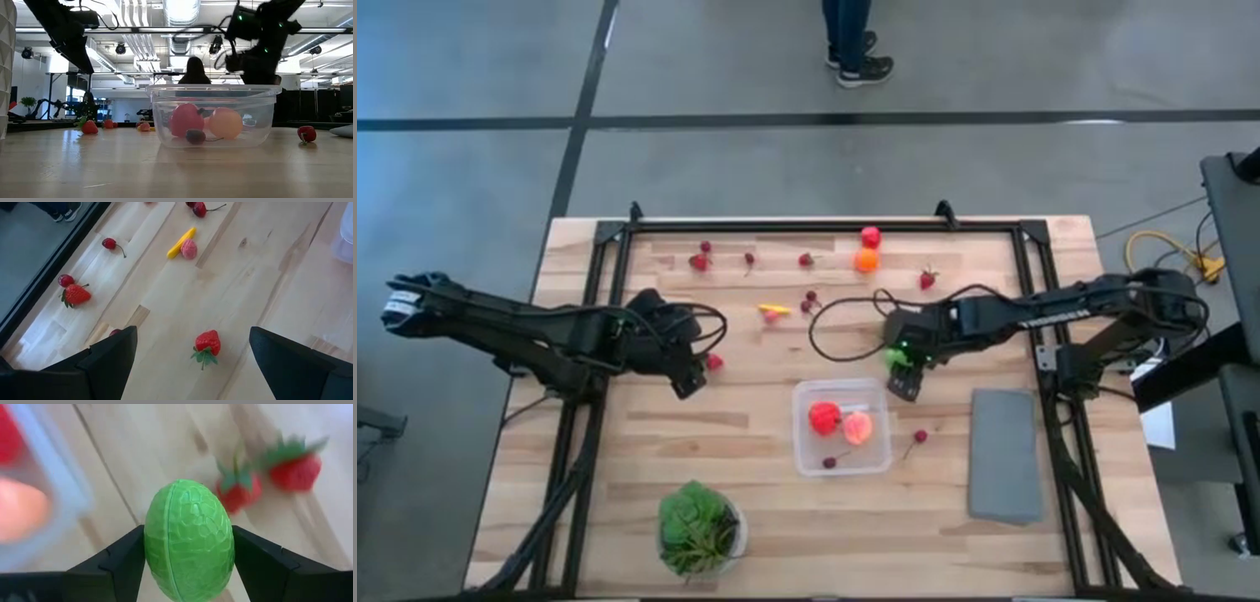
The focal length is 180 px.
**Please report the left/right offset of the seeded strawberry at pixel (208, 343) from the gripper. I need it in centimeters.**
My estimate is 2.6 centimeters right.

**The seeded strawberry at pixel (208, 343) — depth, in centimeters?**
21.6 centimeters.

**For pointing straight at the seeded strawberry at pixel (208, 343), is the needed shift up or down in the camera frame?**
Shift down, then it points at the seeded strawberry at pixel (208, 343).

